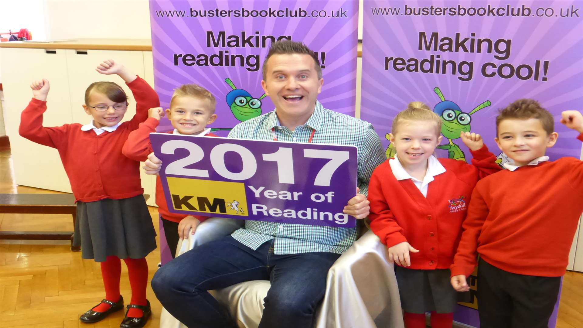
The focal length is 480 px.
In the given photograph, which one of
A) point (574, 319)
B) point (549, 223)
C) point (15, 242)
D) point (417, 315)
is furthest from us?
point (15, 242)

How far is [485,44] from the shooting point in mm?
1926

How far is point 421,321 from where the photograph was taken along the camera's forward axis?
6.36 ft

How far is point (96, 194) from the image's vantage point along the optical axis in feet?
7.25

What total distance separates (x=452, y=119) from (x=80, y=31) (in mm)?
4170

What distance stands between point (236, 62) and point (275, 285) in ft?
3.84

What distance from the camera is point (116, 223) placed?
2.27 metres

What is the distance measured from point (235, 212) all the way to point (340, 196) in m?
0.43

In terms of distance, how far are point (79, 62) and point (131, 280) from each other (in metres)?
2.31

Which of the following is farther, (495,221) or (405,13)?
(405,13)

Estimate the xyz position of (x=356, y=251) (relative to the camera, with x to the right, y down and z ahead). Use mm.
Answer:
(231, 312, 1712)

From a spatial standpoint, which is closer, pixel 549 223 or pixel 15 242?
pixel 549 223

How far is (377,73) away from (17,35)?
565 centimetres

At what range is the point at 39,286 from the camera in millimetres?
2826

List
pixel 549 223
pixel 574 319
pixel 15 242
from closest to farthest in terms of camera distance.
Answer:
pixel 549 223
pixel 574 319
pixel 15 242

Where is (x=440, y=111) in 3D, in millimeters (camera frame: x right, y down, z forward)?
(643, -228, 2076)

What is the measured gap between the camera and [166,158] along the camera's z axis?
1817 millimetres

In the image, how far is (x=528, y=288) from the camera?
1.63 m

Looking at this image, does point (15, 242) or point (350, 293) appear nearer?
point (350, 293)

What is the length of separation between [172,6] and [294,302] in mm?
1547

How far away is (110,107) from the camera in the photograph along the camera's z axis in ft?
7.22

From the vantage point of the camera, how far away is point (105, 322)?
8.07 feet

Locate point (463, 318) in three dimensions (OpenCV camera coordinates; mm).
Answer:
(808, 726, 2254)
